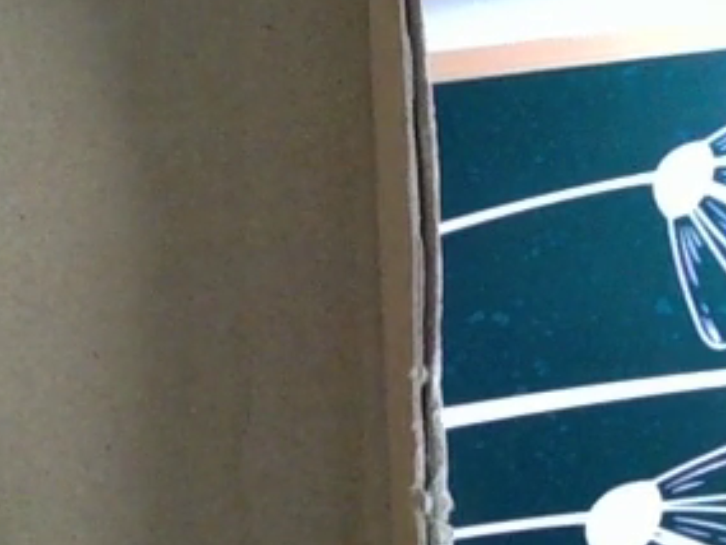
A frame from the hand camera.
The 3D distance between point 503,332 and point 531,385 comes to 1.0 inches.
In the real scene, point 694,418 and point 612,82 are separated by 5.6 inches, point to point.
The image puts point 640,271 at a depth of 15.5 inches.
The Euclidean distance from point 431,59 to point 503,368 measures 4.9 inches.
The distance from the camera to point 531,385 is 16.2 inches.
